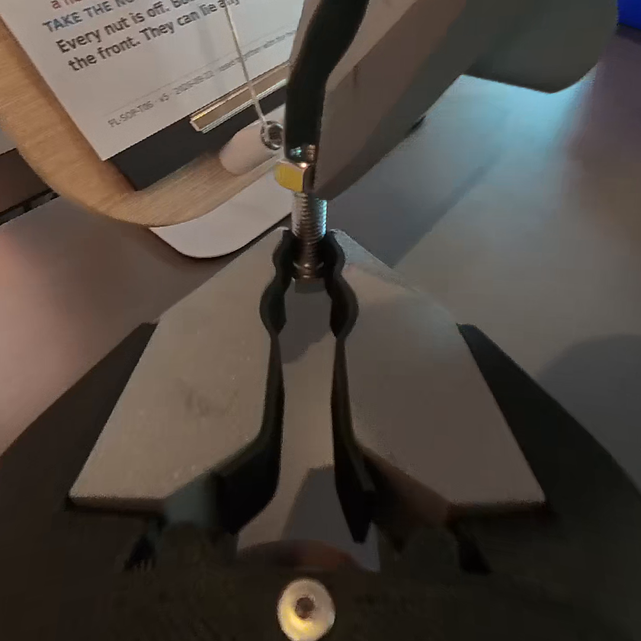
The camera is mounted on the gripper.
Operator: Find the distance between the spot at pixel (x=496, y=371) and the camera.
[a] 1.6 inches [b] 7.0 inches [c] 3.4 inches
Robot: [c]
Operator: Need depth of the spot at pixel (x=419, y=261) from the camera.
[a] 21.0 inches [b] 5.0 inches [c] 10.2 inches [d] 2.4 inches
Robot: [c]
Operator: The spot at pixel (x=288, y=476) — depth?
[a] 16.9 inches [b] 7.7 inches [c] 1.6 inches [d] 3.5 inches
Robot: [b]
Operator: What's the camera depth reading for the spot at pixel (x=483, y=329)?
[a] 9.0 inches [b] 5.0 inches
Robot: [a]
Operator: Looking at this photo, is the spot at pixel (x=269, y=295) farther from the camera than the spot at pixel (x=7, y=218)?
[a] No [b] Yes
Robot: [a]
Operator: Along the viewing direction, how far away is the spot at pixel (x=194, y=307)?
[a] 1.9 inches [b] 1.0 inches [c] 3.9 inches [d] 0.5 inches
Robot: [c]
